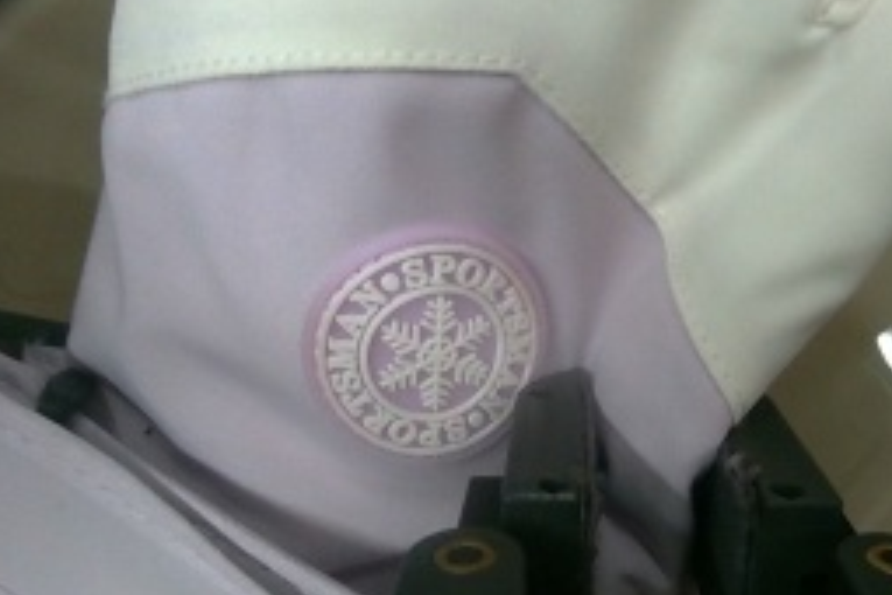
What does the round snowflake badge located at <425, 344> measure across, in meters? 0.023 m
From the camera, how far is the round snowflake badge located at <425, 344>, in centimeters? 8.3 cm
